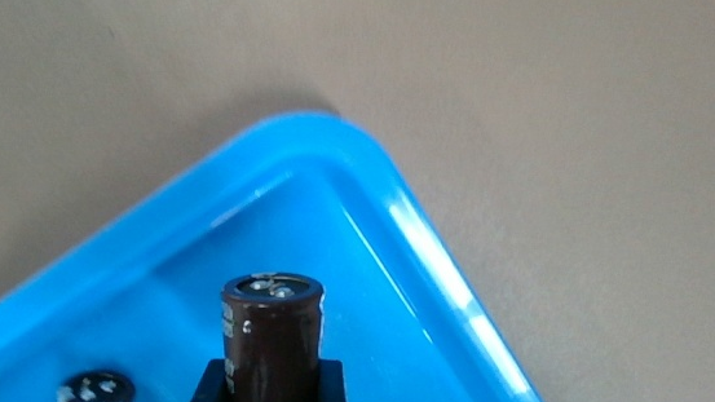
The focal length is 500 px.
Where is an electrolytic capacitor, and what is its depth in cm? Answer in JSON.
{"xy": [270, 309], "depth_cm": 13.4}
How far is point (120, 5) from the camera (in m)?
0.192
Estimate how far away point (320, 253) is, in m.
0.210
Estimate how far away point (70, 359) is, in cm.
21.8
